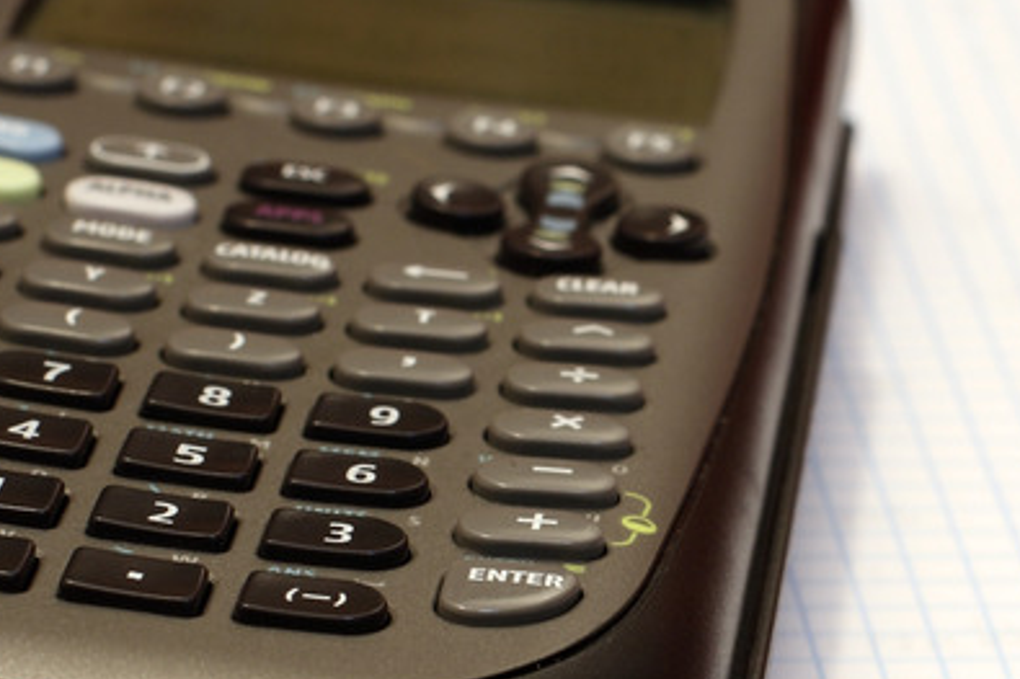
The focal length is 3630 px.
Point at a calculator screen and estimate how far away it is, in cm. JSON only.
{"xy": [386, 14], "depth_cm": 36.9}
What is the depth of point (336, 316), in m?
0.32
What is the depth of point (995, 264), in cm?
40.6
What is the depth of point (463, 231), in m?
0.34
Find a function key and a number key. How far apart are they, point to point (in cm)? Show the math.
Function key: pixel (311, 605), depth ≈ 28.6 cm
Number key: pixel (163, 520), depth ≈ 29.3 cm
Offset in the image plane ≈ 1.5 cm
Depth offset = 29.3 − 28.6 = 0.7 cm
Distance = √(offset in the image plane² + depth offset²) = √(1.5² + 0.7²) = 1.7 cm
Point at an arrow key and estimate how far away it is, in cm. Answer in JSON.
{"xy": [435, 285], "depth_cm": 32.6}
